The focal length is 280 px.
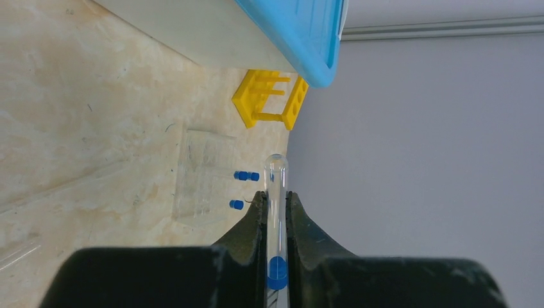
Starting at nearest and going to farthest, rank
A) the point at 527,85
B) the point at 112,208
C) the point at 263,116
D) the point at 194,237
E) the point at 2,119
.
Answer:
the point at 2,119
the point at 112,208
the point at 194,237
the point at 263,116
the point at 527,85

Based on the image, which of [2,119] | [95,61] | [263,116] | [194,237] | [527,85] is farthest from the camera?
[527,85]

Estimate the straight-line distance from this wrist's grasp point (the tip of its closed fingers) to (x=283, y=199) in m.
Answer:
0.03

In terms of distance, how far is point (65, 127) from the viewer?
24.7 centimetres

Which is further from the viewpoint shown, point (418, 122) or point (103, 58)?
point (418, 122)

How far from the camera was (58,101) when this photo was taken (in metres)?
0.24

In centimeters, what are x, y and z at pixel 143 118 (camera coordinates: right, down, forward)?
(-15.5, -4.2, 32.1)

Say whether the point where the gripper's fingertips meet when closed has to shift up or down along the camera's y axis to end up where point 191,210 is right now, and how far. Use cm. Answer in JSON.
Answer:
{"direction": "down", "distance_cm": 6.5}

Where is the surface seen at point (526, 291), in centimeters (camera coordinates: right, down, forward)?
(52.4, 28.8, 57.6)

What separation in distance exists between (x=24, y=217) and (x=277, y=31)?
256mm

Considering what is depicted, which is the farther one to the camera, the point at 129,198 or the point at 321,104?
the point at 321,104

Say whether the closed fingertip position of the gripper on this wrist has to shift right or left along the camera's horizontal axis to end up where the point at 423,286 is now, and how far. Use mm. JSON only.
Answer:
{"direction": "right", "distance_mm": 16}

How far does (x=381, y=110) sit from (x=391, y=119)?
0.117ft

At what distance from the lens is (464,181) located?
64.1 cm

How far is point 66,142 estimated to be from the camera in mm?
249

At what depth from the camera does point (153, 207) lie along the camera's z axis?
35.0 cm

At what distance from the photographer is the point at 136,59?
0.30 meters

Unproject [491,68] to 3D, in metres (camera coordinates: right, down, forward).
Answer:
(0.503, -0.199, 0.640)

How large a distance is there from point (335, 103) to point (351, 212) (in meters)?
0.30

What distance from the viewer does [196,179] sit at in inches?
16.50

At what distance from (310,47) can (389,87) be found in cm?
54.4

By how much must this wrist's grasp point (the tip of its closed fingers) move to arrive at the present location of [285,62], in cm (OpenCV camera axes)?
(0.9, -12.0, 15.6)

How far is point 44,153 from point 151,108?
0.397 ft

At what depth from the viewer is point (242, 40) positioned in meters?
0.27

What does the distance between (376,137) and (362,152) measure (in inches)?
2.03

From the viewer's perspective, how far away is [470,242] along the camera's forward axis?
2.051ft

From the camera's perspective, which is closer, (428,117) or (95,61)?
(95,61)
